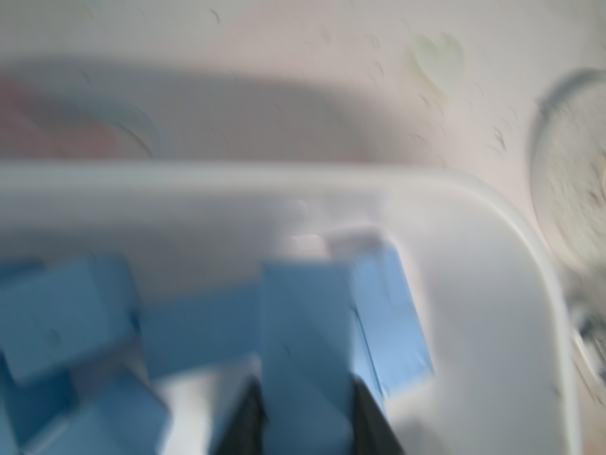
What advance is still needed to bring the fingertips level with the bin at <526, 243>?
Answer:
17 millimeters
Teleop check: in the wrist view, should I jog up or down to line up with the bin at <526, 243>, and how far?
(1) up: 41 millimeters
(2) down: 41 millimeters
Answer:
(1) up: 41 millimeters
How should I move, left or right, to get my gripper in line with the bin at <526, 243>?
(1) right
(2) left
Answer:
(1) right
